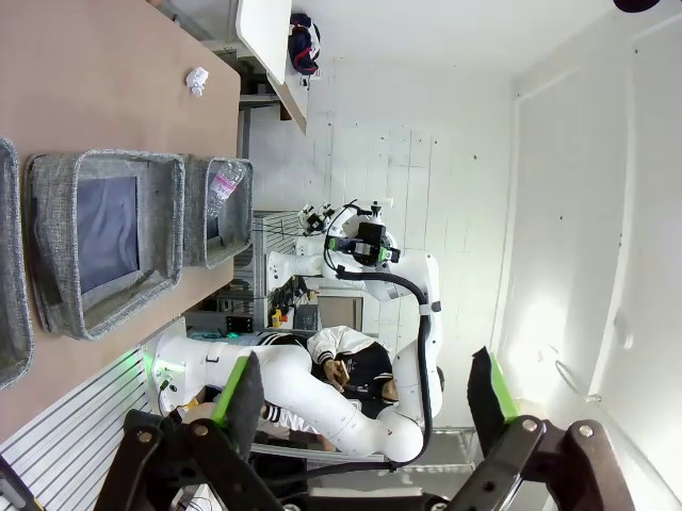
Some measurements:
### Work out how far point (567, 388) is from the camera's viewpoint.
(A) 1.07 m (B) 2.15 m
(B)

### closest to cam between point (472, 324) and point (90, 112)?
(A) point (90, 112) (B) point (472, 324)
(A)

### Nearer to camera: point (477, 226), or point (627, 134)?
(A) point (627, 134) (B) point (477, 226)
(A)

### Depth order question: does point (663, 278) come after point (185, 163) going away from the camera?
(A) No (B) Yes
(B)

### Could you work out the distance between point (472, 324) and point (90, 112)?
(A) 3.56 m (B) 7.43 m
(A)

